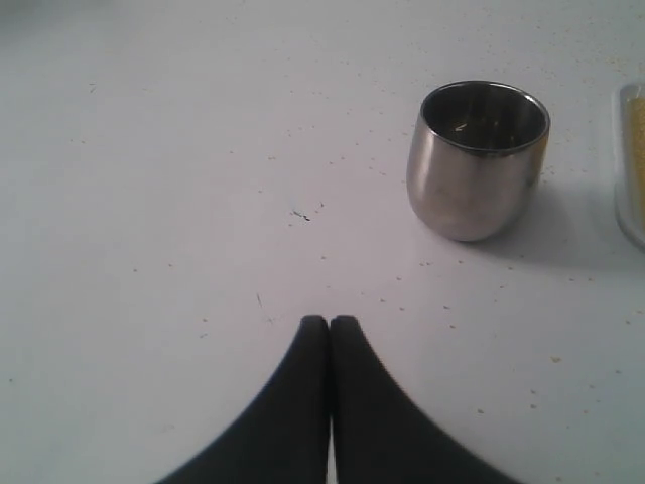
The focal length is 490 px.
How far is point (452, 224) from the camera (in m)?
0.28
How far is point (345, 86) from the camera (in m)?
0.43
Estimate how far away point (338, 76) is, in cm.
44.3
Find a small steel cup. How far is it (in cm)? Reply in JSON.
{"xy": [480, 138], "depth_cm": 30.4}
